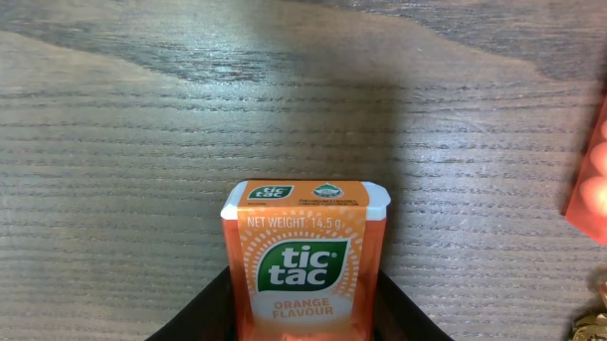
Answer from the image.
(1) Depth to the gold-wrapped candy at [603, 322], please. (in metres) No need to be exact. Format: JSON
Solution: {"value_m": 0.10}
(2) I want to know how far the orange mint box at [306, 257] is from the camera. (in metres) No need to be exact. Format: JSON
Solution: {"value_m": 0.08}
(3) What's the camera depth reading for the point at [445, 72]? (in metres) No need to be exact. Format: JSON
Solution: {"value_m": 0.08}
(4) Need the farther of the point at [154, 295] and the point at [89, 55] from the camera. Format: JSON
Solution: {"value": "point at [154, 295]"}
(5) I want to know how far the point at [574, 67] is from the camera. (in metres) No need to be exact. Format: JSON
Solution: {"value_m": 0.08}
